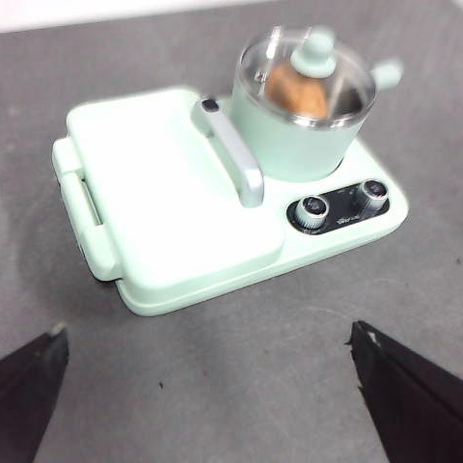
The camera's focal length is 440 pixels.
how far is the lid at x=305, y=77 in front of gripper along the direction its pointing
Measure in metres. Reply in plain English. Answer: 0.390 m in the pointing direction.
How far is the silver handle at x=213, y=122 from the end of the gripper fingers? Measure in metres. Reply in plain English. Answer: Approximately 0.360 m.
In the camera on the hand, the lid at x=305, y=77 is how much up or down from the gripper center line? Measure in metres. Reply in plain English. Answer: It's 0.061 m up.
Test item: indicate whether the lid at x=305, y=77 is located left or right of the gripper. Reply in plain English. Answer: From what I can see, right.
